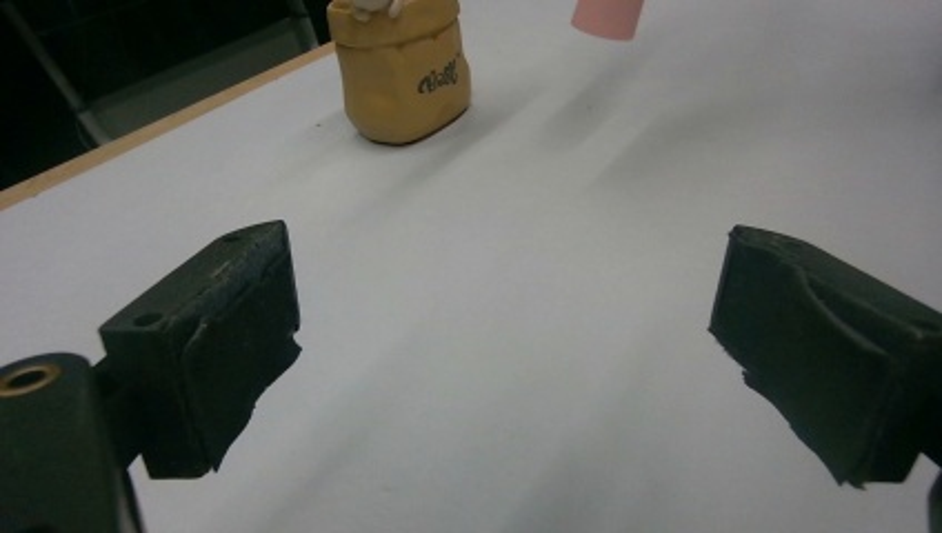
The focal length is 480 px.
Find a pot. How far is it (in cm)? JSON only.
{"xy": [403, 67], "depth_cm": 27.4}
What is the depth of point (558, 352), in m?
0.174
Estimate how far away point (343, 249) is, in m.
0.237
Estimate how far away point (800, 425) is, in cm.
7.8
